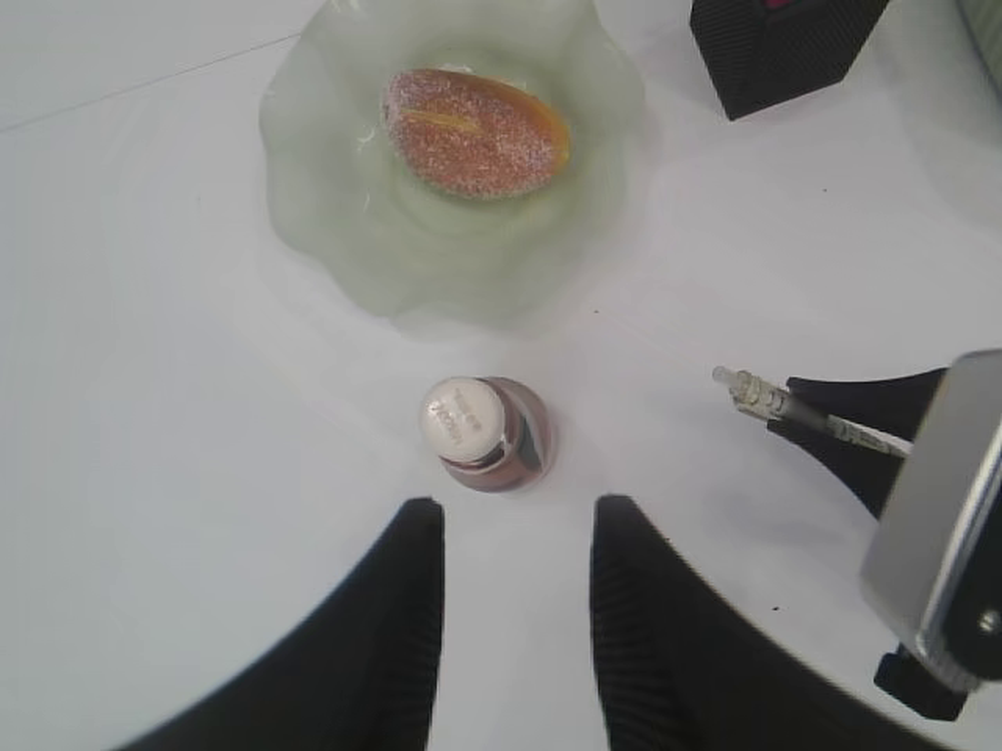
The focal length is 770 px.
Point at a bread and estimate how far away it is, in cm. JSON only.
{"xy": [472, 133], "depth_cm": 42.0}
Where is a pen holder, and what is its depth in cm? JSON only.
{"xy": [771, 50], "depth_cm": 39.8}
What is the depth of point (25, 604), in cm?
47.1
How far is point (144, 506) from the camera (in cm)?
47.2
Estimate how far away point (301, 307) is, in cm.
48.2
